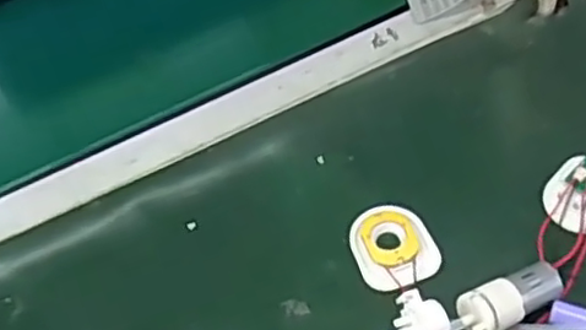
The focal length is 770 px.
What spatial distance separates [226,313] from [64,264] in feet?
0.362

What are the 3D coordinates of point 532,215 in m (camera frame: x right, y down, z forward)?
(0.153, 0.032, 0.486)

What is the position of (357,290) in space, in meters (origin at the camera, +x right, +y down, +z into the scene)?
(0.039, 0.076, 0.464)

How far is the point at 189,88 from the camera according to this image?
0.785 metres

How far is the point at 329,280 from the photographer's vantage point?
0.472 m

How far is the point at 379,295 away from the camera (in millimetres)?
459

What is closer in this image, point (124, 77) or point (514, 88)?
point (514, 88)

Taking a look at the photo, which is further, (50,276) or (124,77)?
(124,77)

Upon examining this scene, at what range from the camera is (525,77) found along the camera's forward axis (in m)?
0.572

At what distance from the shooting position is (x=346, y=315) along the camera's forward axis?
17.91 inches

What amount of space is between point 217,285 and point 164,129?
13.0 centimetres

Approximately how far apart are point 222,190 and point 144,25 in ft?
1.026

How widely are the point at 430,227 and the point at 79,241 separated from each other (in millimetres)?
226

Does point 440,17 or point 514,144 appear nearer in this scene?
point 514,144

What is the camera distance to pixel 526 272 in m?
0.436

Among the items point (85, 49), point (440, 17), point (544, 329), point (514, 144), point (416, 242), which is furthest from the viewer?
point (85, 49)

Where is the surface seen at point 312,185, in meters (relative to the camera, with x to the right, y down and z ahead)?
(0.013, 0.014, 0.517)

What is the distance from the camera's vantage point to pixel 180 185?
0.526 m

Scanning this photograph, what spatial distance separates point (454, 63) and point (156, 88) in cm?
32.2

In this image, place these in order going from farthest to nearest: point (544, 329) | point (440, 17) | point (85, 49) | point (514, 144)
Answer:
point (85, 49) → point (440, 17) → point (514, 144) → point (544, 329)

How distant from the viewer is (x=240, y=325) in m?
0.461

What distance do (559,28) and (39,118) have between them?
0.481 m

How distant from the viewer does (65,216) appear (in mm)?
514
